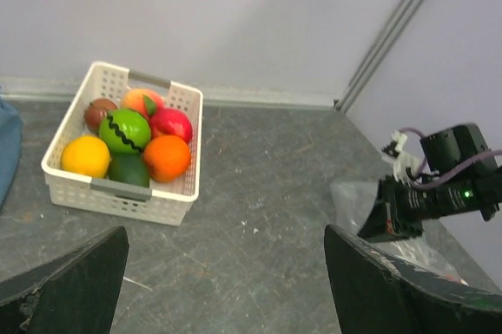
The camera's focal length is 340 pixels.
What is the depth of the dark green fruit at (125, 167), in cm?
51.4
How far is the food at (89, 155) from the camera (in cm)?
48.8
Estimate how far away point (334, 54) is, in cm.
89.8
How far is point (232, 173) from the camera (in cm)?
66.5
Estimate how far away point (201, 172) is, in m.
0.64
